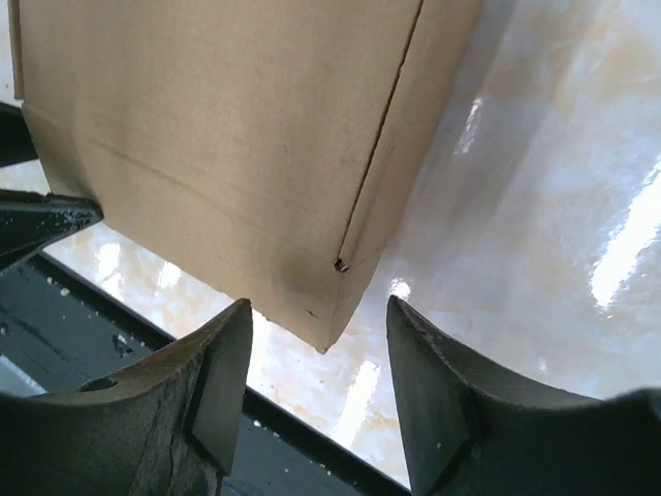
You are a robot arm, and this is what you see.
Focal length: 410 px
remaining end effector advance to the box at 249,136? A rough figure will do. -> 4 cm
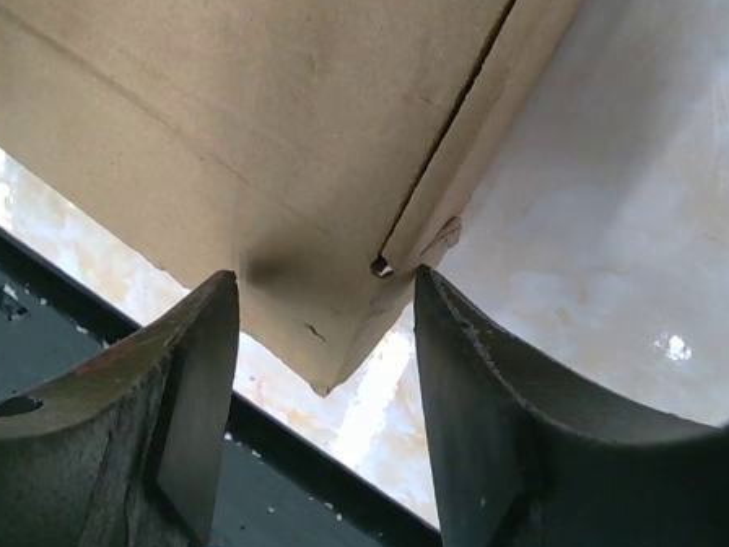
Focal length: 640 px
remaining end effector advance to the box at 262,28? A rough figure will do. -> 2 cm
